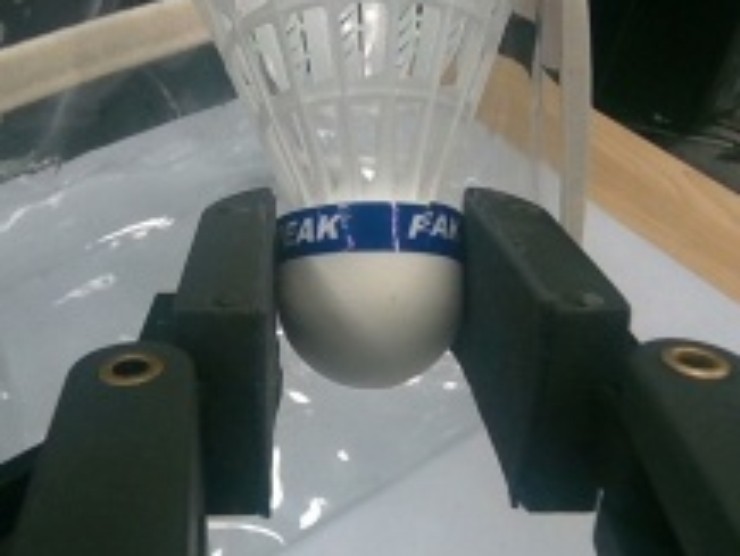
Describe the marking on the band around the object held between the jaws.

The band is blue with white capital lettering on it.

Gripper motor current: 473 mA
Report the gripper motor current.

The gripper motor current is 473 mA.

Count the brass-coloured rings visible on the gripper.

There are two brass-coloured rings.

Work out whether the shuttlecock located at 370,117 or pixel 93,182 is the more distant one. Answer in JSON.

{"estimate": "pixel 93,182"}

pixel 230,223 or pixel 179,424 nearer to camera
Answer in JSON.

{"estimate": "pixel 179,424"}

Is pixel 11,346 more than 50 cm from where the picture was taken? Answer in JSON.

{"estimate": false}

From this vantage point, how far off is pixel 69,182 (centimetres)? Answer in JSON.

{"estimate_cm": 40.3}

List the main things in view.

In view are a white shuttlecock, dark gripper jaws, shiny clear plastic sheeting and pale wooden strips.

